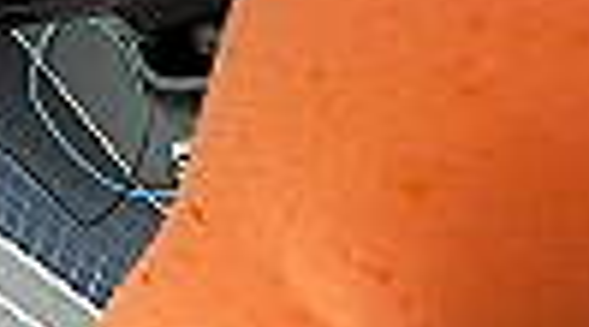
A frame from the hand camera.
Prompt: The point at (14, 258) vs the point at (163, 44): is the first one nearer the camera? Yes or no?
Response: no

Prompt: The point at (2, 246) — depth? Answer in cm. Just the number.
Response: 113.1

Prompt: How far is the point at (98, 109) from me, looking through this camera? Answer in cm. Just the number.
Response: 52.5

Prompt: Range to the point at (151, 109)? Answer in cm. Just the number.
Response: 49.5

